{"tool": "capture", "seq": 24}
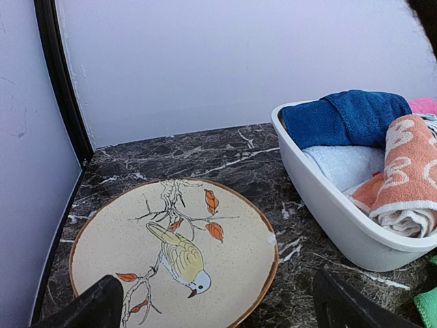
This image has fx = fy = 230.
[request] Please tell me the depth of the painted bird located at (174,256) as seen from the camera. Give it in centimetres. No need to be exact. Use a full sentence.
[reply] The camera is separated from the painted bird located at (174,256) by 21 cm.
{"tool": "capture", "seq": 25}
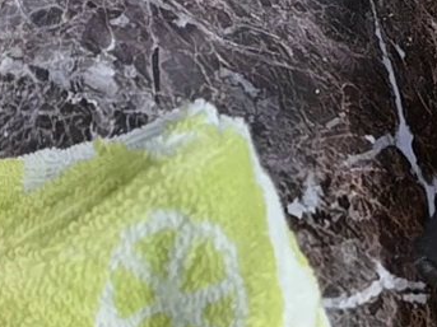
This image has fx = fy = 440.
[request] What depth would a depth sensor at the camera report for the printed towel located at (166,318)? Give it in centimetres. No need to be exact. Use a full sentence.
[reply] From the viewpoint of this photo, the printed towel located at (166,318) is 6 cm away.
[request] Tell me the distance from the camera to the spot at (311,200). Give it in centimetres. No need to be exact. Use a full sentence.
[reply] The camera sees the spot at (311,200) at a depth of 15 cm.
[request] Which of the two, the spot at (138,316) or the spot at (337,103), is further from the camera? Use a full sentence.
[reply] In this photo, of the spot at (138,316) and the spot at (337,103), the more distant one is the spot at (337,103).
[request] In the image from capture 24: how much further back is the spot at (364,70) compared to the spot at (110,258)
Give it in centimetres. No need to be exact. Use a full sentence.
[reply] The front-to-back separation from the spot at (110,258) back to the spot at (364,70) is 25 cm.
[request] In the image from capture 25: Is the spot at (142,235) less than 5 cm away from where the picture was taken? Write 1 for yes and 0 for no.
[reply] 0
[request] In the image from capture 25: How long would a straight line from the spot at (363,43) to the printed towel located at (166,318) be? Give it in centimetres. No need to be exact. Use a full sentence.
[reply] The distance from the spot at (363,43) to the printed towel located at (166,318) is 18 cm.
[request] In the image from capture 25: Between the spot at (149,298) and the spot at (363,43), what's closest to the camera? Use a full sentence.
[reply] Out of the spot at (149,298) and the spot at (363,43), closest to the camera is the spot at (149,298).
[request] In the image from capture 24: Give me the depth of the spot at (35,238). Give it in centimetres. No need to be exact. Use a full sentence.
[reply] Relative to the camera, the spot at (35,238) sits at a depth of 25 cm.
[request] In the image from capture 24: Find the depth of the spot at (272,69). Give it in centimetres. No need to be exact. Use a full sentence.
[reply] The camera is separated from the spot at (272,69) by 43 cm.
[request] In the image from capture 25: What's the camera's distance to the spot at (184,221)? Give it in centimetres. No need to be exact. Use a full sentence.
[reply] From the lens, the spot at (184,221) is about 6 cm away.
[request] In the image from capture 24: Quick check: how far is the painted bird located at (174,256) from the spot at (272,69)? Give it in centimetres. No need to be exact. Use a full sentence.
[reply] The distance from the painted bird located at (174,256) to the spot at (272,69) is 39 cm.
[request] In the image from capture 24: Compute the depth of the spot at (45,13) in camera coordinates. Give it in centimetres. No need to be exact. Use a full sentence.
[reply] The spot at (45,13) sits 27 cm from the camera.
